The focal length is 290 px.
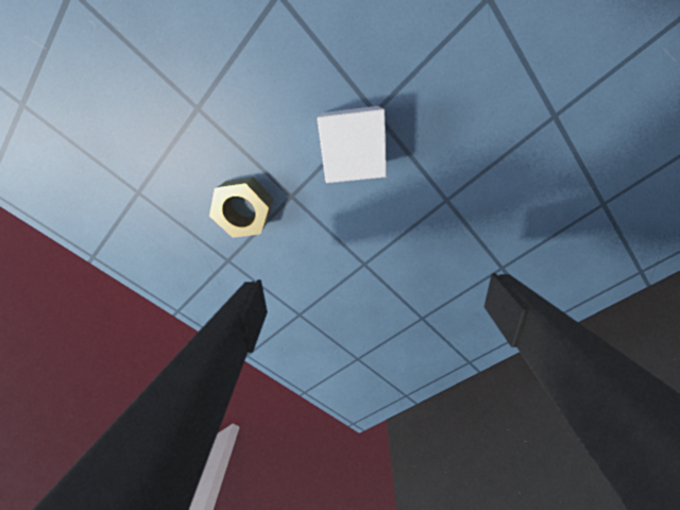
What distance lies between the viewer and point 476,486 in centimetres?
22.2

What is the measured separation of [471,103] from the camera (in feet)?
0.423

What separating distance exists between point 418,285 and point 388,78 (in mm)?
111

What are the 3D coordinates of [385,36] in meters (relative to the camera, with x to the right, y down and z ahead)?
(0.018, -0.088, 0.118)

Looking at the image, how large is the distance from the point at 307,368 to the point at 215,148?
16.0 centimetres

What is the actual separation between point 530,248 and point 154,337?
67.53 inches

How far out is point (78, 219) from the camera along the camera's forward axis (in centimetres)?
16.1

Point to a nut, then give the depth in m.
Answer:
[232, 216], 0.151 m

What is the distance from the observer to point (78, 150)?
143 mm

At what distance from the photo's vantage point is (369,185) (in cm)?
14.8

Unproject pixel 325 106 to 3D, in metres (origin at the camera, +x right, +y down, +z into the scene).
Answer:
(-0.006, -0.066, 0.131)

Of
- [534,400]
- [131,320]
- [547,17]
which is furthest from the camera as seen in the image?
[131,320]

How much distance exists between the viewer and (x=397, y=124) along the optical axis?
13.4 cm

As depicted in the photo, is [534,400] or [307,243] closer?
[307,243]

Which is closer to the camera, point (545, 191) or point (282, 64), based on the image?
point (282, 64)

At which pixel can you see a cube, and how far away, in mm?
[353, 143], 115 mm

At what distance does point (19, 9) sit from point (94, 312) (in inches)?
66.64

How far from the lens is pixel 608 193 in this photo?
0.484ft

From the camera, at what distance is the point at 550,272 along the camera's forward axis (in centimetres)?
17.1
